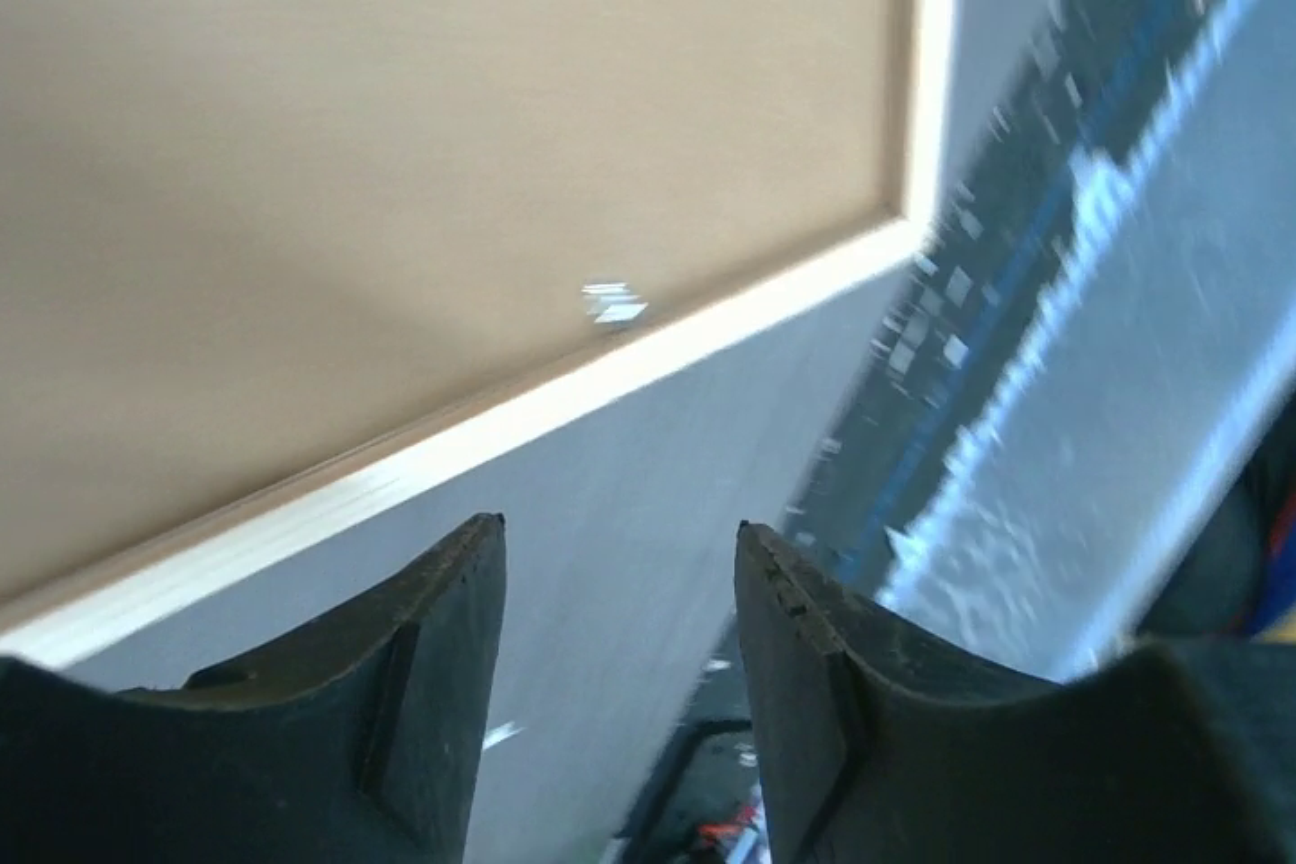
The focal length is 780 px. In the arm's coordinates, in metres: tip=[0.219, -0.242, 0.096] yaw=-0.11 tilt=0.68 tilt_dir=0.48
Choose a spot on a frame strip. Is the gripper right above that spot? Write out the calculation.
Frame strip: at (461, 441)
Where the gripper would land: (447, 375)
Offset right in the image ≈ 0.000 m
Offset up in the image ≈ -0.017 m
Image right, in the arm's axes = (cos(yaw), sin(yaw)) = (cos(-0.11), sin(-0.11)) = (0.994, -0.110)
Image up, in the arm's axes = (-sin(yaw), cos(yaw)) = (0.110, 0.994)
Move = offset right × image right + offset up × image up = 0.000 × (0.994, -0.110) + (-0.017) × (0.110, 0.994) = (-0.002, -0.017) m
New position = tip + move = (0.219, -0.242) + (-0.002, -0.017) = (0.217, -0.259) m
Distance to move = √((-0.002)² + (-0.017)²) = 0.017 m
Lined up (within 0.02 m)? 0.017 < 0.02, so yes
